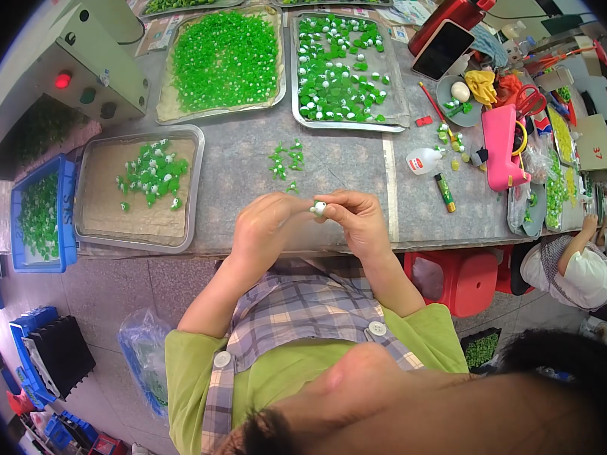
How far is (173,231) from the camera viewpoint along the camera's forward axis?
13.57 inches

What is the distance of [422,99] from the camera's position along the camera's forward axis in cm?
38.9

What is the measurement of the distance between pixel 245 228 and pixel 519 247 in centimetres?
115.6

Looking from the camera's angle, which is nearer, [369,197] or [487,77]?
[369,197]

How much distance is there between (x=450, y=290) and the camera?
2.485 feet

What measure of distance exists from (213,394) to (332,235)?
0.288m

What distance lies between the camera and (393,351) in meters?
0.227

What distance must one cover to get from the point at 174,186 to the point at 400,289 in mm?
394

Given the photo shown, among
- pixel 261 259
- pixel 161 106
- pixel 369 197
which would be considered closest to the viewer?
pixel 261 259

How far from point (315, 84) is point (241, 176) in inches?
7.87

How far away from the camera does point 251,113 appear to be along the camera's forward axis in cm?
35.3

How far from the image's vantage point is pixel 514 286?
75.9 cm

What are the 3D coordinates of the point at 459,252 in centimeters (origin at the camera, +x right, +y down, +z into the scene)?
(58.3, 8.9, 72.9)

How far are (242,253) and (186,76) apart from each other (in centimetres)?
34.7

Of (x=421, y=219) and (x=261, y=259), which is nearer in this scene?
(x=261, y=259)

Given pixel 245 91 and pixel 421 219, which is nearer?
pixel 245 91

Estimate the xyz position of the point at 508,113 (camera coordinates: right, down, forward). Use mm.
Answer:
(456, -269, 323)

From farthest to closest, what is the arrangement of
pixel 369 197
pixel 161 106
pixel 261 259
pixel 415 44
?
1. pixel 415 44
2. pixel 161 106
3. pixel 369 197
4. pixel 261 259

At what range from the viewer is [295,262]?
50.7 cm

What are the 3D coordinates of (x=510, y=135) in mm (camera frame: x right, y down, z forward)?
(454, -216, 334)

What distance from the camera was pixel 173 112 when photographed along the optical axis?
335 millimetres

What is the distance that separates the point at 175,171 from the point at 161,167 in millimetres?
27

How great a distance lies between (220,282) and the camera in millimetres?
278
